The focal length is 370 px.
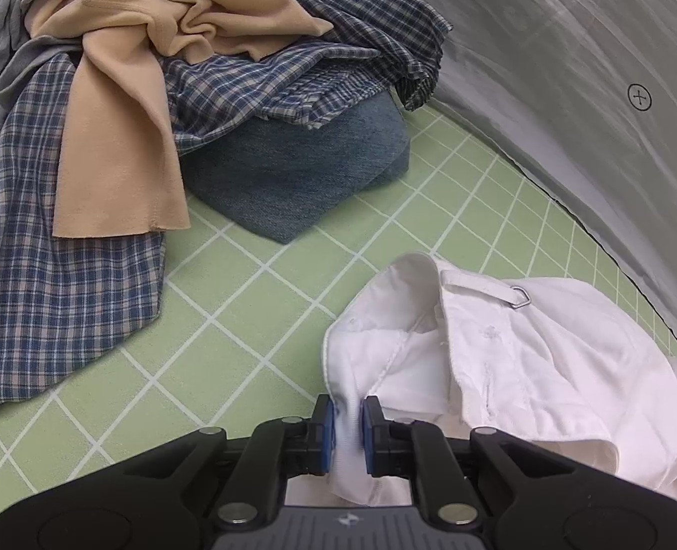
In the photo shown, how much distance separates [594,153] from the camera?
0.330 metres

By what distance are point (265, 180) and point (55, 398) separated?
17.7cm

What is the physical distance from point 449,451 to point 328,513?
3.8 cm

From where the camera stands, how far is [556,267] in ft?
1.003

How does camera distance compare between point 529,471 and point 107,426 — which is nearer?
point 529,471

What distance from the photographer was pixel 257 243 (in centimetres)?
23.4

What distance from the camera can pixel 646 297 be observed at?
13.45 inches

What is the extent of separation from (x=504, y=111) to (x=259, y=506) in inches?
17.24

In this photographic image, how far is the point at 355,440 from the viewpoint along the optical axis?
129 millimetres

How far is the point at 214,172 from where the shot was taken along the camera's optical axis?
0.730ft

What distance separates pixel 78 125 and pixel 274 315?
15.8 centimetres

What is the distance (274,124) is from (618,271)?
390mm

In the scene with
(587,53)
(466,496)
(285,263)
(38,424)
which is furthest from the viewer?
(587,53)

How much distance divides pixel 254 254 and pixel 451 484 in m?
0.189

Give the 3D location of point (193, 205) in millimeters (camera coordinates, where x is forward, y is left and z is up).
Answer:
(238, 97, 48)

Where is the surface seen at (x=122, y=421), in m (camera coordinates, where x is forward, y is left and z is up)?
(0.156, 0.110, -0.070)

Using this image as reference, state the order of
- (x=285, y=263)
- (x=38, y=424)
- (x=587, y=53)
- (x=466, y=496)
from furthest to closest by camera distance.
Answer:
(x=587, y=53) → (x=285, y=263) → (x=38, y=424) → (x=466, y=496)

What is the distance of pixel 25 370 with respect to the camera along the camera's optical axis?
0.143 meters

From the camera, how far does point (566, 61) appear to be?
28.8cm

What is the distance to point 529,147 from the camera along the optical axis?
36.5 cm

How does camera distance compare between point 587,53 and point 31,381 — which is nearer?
point 31,381

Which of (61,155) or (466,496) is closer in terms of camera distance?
(466,496)

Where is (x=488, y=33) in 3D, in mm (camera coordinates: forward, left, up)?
(327, -160, 270)
